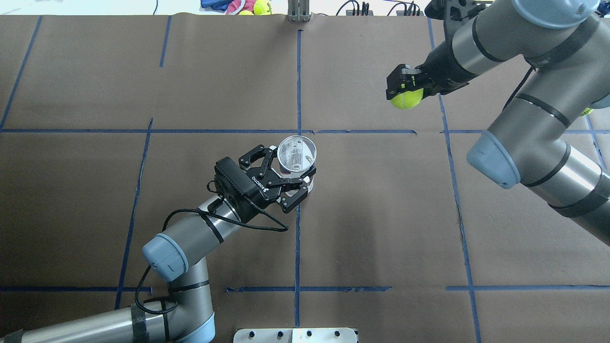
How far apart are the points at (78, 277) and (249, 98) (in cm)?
59.8
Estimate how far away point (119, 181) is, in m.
0.843
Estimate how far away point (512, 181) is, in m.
0.442
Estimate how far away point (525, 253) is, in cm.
79.0
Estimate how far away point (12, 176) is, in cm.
84.0
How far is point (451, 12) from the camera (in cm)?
50.6
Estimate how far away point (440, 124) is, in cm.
90.4
